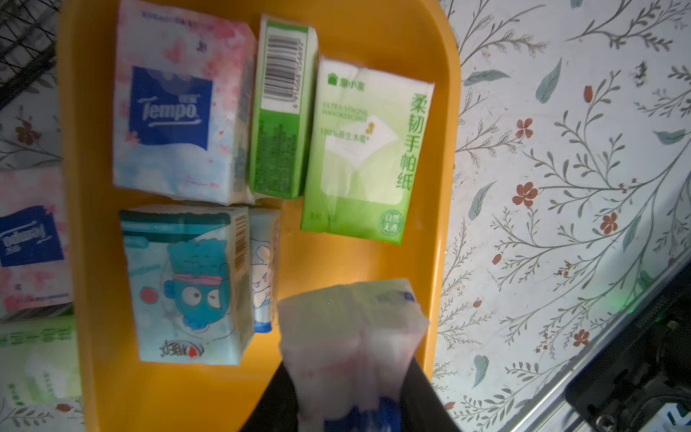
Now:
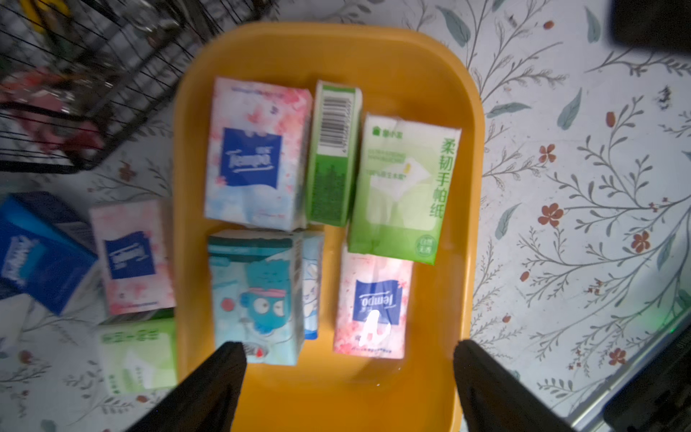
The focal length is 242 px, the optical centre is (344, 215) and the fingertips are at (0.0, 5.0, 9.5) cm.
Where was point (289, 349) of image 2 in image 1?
[230, 346]
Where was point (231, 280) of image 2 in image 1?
[152, 265]
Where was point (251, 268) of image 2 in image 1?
[177, 250]
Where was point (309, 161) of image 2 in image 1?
[253, 119]
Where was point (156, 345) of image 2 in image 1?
[68, 346]
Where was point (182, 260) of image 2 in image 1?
[80, 239]
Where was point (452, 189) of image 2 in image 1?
[423, 158]
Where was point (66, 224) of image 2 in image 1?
out of view
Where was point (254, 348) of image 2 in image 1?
[185, 347]
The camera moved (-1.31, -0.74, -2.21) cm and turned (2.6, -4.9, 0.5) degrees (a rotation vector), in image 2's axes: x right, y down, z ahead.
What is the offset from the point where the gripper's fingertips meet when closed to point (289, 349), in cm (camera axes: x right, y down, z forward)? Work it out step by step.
In image 1: (230, 346)
Lens distortion: small
Without the rotation = (230, 346) rotated by (-2.6, 4.9, -0.5) degrees = (253, 356)
Disparity in x = 253 - 289 = -36 px
Pixels from centre = 253 - 344 = -91 px
Depth = (focal length · move right - pixels from centre · move ahead) / disparity = (242 · (-1.31) - (-91) · (-2.21)) / (-36) = (-317.02 - 201.11) / (-36) = -518.13 / (-36) = 14.4 cm
Right of the camera ≈ -3.3 cm
Down from the camera ≈ 7.4 cm
From the fingertips = (right, down, depth) - fingertips = (-3.3, 7.4, 14.4) - (0.0, 5.0, 9.5) = (-3.3, 2.4, 4.9) cm
Between the fingers? no
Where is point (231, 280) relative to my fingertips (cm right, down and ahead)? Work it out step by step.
In image 1: (152, 265)
Lens distortion: small
Without the rotation = (152, 265) rotated by (-2.6, 4.9, -0.5) degrees = (182, 275)
Disparity in x = 182 - 231 = -49 px
Pixels from centre = 182 - 344 = -162 px
Depth = (focal length · move right - pixels from centre · move ahead) / disparity = (242 · (-1.31) - (-162) · (-2.21)) / (-49) = (-317.02 - 358.02) / (-49) = -675.04 / (-49) = 13.8 cm
Right of the camera ≈ -6.4 cm
Down from the camera ≈ 3.4 cm
From the fingertips = (right, down, depth) - fingertips = (-6.4, 3.4, 13.8) - (0.0, 5.0, 9.5) = (-6.4, -1.6, 4.3) cm
Between the fingers? no
